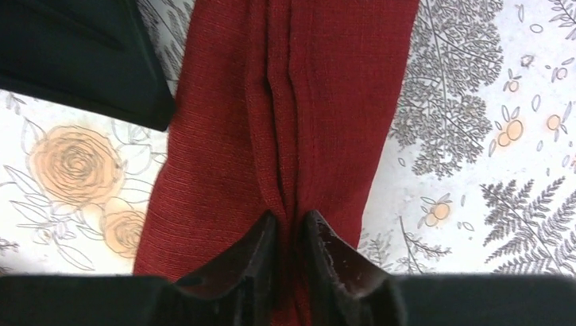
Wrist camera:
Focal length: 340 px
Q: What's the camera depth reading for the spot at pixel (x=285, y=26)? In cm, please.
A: 14.7 cm.
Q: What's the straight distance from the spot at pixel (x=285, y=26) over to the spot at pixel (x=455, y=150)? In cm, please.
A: 11.4 cm.
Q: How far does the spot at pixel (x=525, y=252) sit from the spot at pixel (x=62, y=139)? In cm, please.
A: 26.9 cm.
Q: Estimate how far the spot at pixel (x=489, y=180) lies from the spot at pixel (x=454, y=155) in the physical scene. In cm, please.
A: 2.9 cm.
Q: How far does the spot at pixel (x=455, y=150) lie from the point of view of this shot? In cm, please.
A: 18.8 cm.
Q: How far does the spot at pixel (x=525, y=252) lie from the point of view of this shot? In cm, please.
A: 21.2 cm.
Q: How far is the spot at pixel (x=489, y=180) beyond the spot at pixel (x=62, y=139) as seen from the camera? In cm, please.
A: 3.6 cm.
